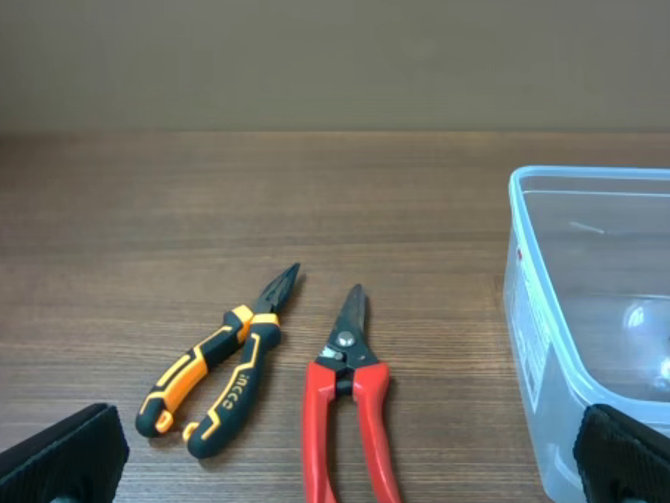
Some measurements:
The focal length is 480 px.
Q1. Camera distance of the point at <123, 88>?
1) 133.5 cm 2) 61.5 cm 3) 90.6 cm 4) 41.7 cm
A1. 2) 61.5 cm

Q2. Let me know the depth of the point at <576, 96>.
1) 55.9 cm 2) 112.5 cm 3) 27.7 cm
A2. 1) 55.9 cm

Q3. What is the depth value of the point at <163, 127>?
1) 64.2 cm 2) 130.8 cm
A3. 1) 64.2 cm

Q4. Please tell me the depth of the point at <296, 190> as seen from the camera.
1) 49.8 cm 2) 116.4 cm 3) 76.2 cm
A4. 1) 49.8 cm

